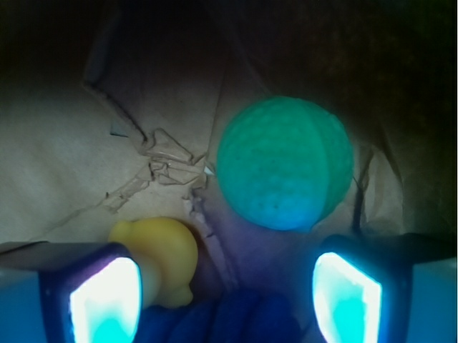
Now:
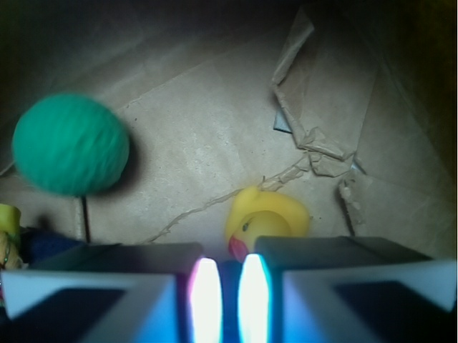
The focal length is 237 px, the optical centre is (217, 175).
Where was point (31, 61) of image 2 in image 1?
out of view
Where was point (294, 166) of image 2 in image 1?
[136, 177]
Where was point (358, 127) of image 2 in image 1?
[207, 124]
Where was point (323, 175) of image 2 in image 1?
[170, 183]
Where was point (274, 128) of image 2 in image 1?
[111, 133]
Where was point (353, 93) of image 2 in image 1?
[201, 83]
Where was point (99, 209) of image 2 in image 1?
out of view
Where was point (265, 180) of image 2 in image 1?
[108, 196]
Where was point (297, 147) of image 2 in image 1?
[139, 154]
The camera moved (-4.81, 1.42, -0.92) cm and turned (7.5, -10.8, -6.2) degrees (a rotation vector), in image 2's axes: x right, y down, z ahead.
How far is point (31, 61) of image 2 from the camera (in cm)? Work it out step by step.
Match in image 1: out of view, so can't triangulate
Depth ≈ 9.7 cm
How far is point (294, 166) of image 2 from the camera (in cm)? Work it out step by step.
Match in image 1: (136, 177)
Lens distortion: small
Corrected for the turn = (136, 177) rotated by (-7.5, 10.8, 6.2) degrees = (182, 201)
Disparity in x = 182 − 294 = -112 px
Pixels from centre = 182 − 217 = -35 px
Depth = (focal length × move right − pixels from centre × move ahead) ÷ disparity = (237 × (-4.81) − (-35) × (-0.92)) ÷ (-112) = (-1139.97 − 32.2) ÷ (-112) = -1172.17 ÷ (-112) = 10.5 cm
